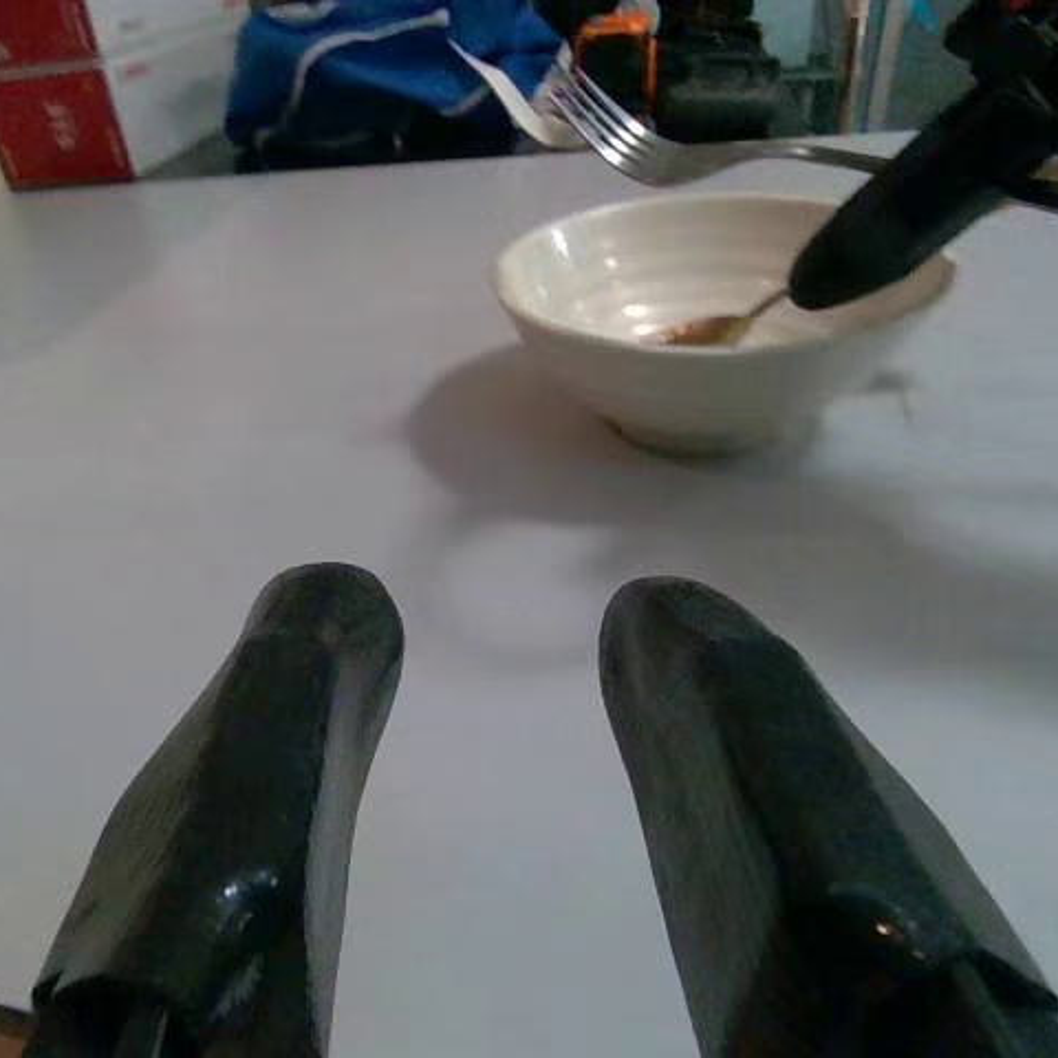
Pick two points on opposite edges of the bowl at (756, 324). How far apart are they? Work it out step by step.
Physical size ≈ 12.4 cm
Endpoints: (512, 324), (915, 324)
Size in pixels = 915 - 512 = 403 px
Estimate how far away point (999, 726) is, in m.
0.213
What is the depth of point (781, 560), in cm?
27.3
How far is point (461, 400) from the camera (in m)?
0.383
